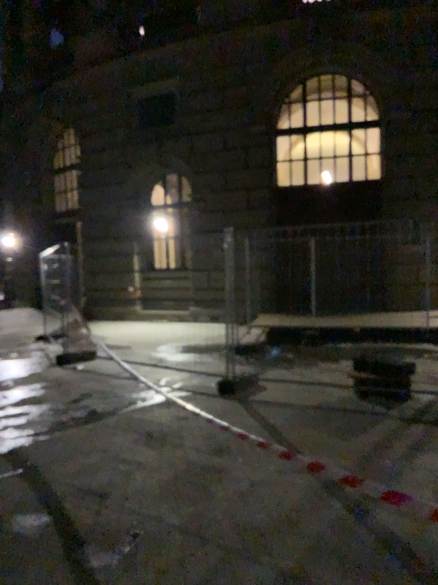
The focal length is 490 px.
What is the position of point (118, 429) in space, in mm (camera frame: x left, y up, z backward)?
(901, -1299, -4453)

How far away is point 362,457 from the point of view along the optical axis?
12.6 feet

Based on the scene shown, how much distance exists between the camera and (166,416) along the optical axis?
491 cm

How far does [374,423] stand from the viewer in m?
4.52

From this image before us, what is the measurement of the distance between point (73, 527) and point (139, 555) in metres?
0.50

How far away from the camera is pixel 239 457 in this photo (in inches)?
149

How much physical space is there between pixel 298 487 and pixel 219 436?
1145 mm

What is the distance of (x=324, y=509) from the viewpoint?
116 inches

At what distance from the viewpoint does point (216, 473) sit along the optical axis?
11.4ft

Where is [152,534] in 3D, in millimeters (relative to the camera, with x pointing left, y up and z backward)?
(355, -1352, -2674)

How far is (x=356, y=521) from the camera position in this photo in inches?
111

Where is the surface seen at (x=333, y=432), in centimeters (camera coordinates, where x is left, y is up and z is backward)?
(-102, -129, -434)

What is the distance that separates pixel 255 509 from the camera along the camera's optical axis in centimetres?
294

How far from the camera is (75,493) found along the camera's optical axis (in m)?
3.18
